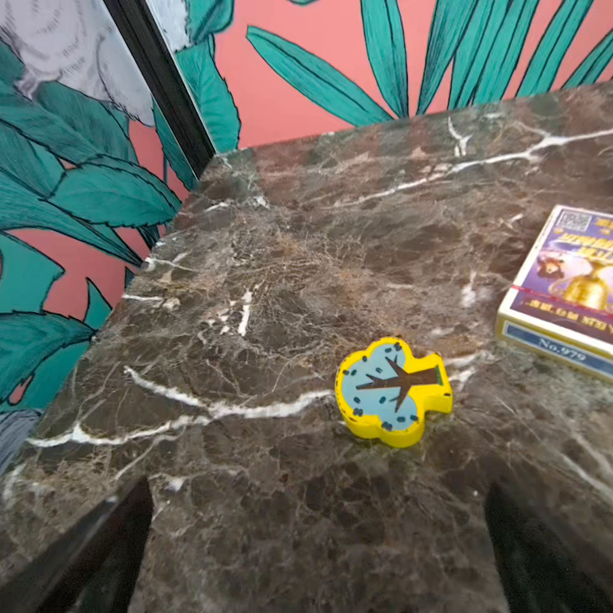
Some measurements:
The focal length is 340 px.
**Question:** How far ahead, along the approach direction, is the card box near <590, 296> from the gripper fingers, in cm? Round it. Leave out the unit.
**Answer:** 8

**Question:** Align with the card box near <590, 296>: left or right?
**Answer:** right

